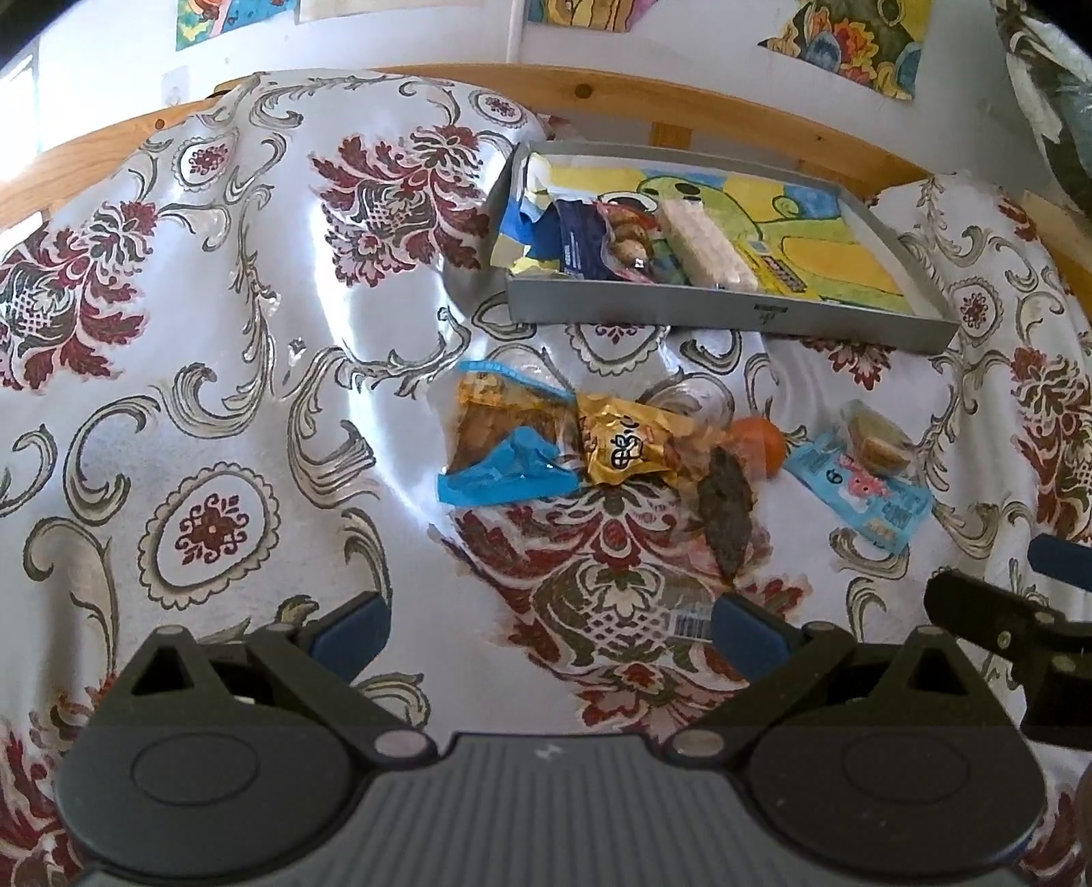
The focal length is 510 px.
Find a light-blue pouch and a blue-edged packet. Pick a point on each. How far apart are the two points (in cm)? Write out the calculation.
Light-blue pouch: pixel (885, 510), depth: about 24.2 cm
Blue-edged packet: pixel (513, 447), depth: about 24.5 cm
Gap in the image plane: about 21.1 cm
Depth gap = 24.5 - 24.2 = 0.3 cm
Total distance = sqrt(gap in the image plane^2 + depth gap^2) = sqrt(21.1^2 + 0.3^2) = 21.1 cm
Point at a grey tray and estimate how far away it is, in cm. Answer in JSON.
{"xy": [536, 297], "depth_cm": 28.9}
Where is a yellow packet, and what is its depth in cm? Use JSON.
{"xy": [627, 439], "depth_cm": 26.7}
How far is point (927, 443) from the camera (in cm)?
29.2
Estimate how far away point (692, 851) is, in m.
0.04
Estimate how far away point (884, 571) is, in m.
0.22
